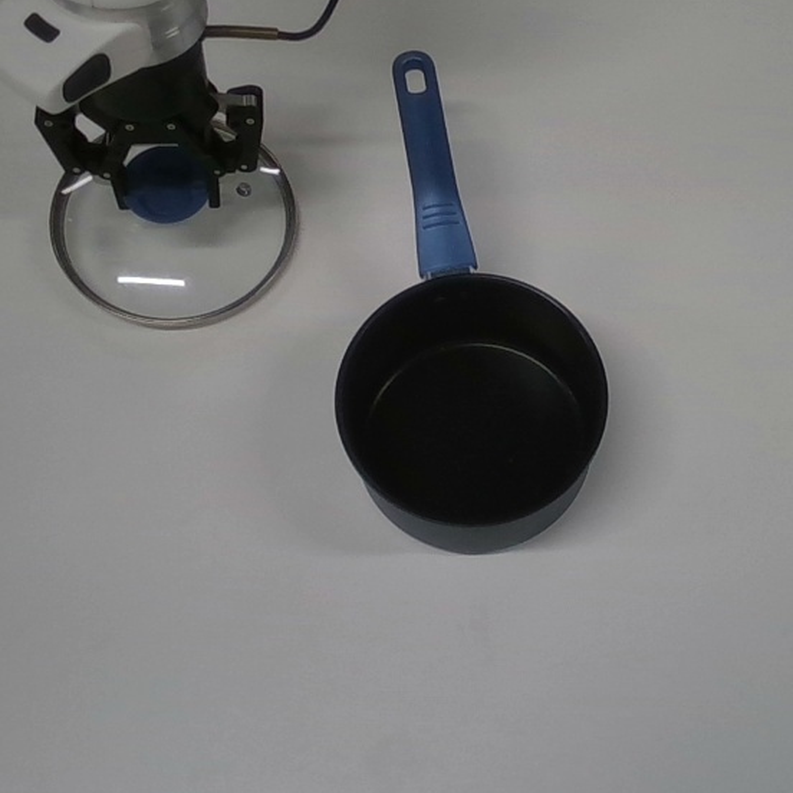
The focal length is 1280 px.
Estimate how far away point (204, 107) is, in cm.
81.5
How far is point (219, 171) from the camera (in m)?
0.870
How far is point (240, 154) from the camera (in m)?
0.858
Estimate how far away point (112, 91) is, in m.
0.759
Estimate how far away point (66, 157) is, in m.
0.839
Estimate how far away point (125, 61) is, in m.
0.718
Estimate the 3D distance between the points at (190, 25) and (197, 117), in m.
0.098
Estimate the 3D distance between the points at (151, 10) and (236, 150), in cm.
16.3
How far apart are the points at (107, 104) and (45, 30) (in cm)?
7.9
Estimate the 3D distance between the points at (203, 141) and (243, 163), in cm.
3.0
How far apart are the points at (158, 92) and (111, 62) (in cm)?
5.5
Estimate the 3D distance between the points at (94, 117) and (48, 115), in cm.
2.7
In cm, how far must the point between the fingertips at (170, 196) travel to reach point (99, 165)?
6.5
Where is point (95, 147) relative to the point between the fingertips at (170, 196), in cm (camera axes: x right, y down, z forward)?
-3.6, -2.8, -4.9
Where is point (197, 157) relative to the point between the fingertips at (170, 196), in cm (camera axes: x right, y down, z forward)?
3.5, -2.0, -6.0
